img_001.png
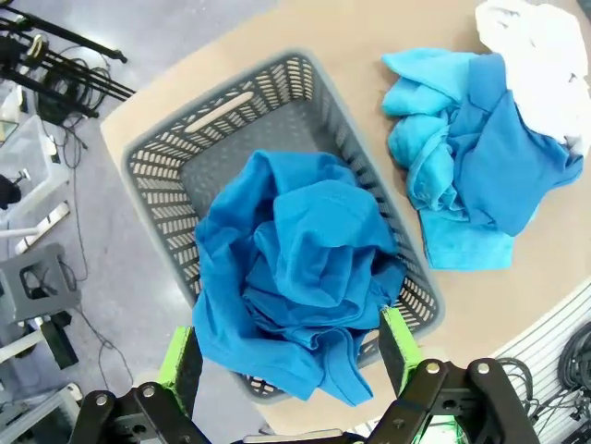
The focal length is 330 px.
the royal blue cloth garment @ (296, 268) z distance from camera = 26 cm
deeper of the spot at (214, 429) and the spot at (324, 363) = the spot at (214, 429)
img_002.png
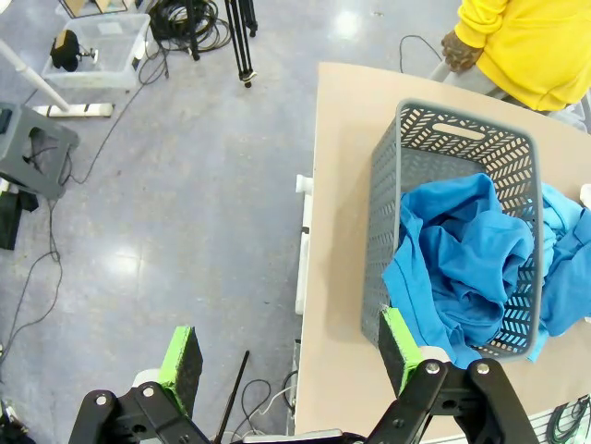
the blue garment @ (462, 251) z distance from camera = 36 cm
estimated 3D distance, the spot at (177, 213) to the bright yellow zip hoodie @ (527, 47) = 131 cm
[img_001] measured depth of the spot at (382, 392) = 43 cm
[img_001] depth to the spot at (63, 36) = 87 cm
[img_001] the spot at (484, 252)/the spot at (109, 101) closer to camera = the spot at (484, 252)
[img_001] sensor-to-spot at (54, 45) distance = 134 cm
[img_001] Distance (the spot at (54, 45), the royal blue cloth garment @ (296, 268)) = 203 cm
